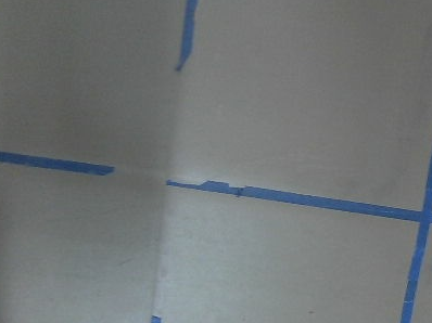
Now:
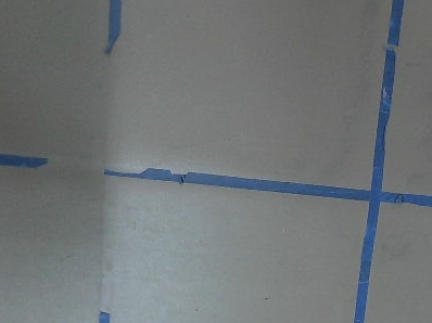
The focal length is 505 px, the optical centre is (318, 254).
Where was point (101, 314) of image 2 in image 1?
[153, 318]
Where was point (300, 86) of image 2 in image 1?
[358, 107]
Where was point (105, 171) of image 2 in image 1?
[168, 182]
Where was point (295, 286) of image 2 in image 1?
[342, 302]
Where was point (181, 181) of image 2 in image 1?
[238, 194]
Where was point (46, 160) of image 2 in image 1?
[112, 169]
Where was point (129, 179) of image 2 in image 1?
[189, 190]
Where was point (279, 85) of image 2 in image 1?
[338, 105]
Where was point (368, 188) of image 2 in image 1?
[419, 209]
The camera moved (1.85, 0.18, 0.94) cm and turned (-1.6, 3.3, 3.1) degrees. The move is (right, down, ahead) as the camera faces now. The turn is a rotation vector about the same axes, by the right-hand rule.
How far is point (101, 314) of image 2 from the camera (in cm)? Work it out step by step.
In image 1: (153, 318)
Lens distortion: small
With the camera's turn undone = (153, 318) rotated by (1.6, -3.3, -3.1) degrees = (124, 315)
Parallax in x = 124 − 101 = 23 px
Pixels from centre = 124 − 318 = -194 px
Depth = (focal length × move right − pixels from centre × move ahead) ÷ parallax = (505 × 1.85 − (-194) × 0.94) ÷ 23 = (934.25 − (-182.36)) ÷ 23 = 1116.61 ÷ 23 = 48.5 cm
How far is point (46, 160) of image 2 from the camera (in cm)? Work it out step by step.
In image 1: (112, 169)
Lens distortion: small
With the camera's turn undone = (112, 169) rotated by (1.6, -3.3, -3.1) degrees = (71, 164)
Parallax in x = 71 − 46 = 25 px
Pixels from centre = 71 − 318 = -247 px
Depth = (focal length × move right − pixels from centre × move ahead) ÷ parallax = (505 × 1.85 − (-247) × 0.94) ÷ 25 = (934.25 − (-232.18)) ÷ 25 = 1166.43 ÷ 25 = 46.7 cm
